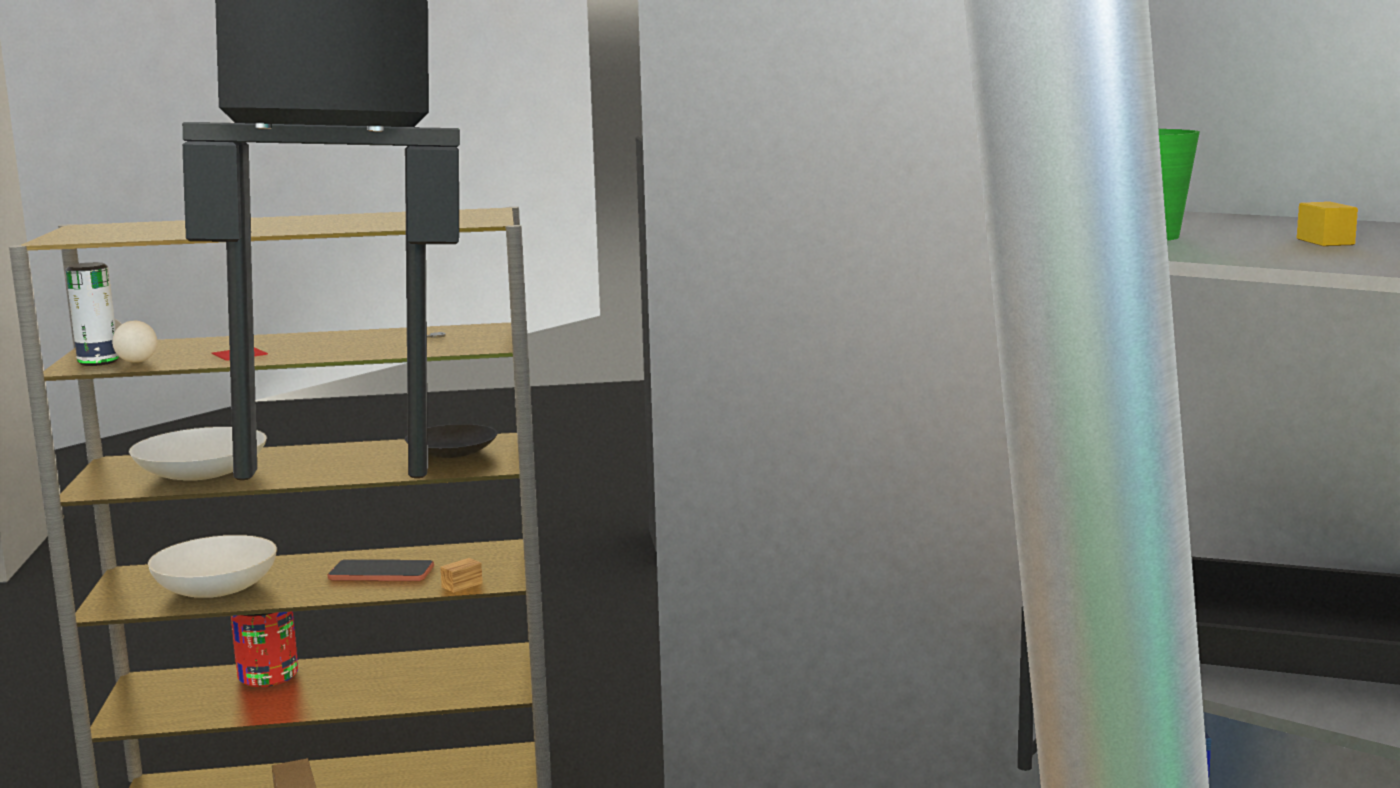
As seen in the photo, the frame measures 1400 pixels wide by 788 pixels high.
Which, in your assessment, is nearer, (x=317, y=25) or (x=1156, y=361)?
(x=1156, y=361)

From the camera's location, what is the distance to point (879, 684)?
1223 millimetres

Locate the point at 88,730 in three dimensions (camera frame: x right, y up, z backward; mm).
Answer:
(-846, -466, -2062)

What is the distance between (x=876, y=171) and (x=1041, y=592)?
0.795 m

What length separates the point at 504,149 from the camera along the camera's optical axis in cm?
551.7

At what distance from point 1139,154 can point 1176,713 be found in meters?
0.135

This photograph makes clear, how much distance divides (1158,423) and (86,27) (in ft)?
14.288

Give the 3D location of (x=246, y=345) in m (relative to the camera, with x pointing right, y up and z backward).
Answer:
(-0.147, 0.016, -0.485)

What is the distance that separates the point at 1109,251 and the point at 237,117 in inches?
10.76

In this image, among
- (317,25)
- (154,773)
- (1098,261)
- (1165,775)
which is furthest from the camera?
(154,773)

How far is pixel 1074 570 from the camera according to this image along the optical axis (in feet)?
1.167

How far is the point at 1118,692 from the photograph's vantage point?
0.358m

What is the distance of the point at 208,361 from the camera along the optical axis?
6.615ft

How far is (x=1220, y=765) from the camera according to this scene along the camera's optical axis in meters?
1.365

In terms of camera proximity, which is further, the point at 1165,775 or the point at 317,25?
the point at 317,25

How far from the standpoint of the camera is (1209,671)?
43.86 inches

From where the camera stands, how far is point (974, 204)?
108.3 cm

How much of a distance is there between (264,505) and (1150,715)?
3.537 metres

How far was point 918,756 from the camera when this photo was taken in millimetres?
1214

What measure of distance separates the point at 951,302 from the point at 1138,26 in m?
0.780

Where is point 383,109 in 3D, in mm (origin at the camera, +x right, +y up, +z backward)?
(-98, 88, -460)

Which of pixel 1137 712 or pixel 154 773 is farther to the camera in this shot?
pixel 154 773

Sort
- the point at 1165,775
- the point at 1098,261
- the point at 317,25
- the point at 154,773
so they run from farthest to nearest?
the point at 154,773 > the point at 317,25 > the point at 1165,775 > the point at 1098,261
